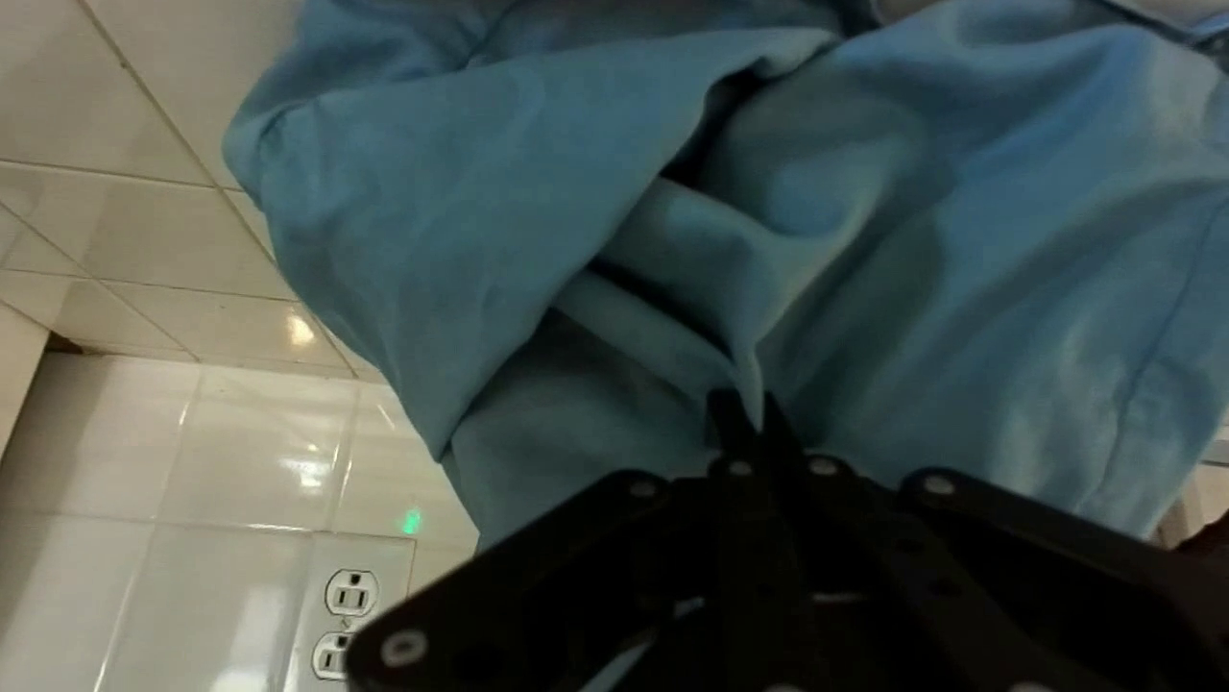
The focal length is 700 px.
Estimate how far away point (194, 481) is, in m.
0.49
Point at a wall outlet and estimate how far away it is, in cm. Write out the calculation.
Location: (351, 592)
Edge pixels: (325, 593), (378, 593)
Span in the image = 378 - 325 = 53 px
Physical span ~ 3.5 cm
Distance from the camera = focal length * physical span / span in the image = 700 * 3.5 / 53 = 46.2 cm
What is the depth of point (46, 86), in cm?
24.5
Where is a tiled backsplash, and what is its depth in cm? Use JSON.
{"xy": [138, 272], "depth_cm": 38.4}
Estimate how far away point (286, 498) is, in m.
0.49
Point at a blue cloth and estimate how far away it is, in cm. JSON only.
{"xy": [927, 267], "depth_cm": 15.9}
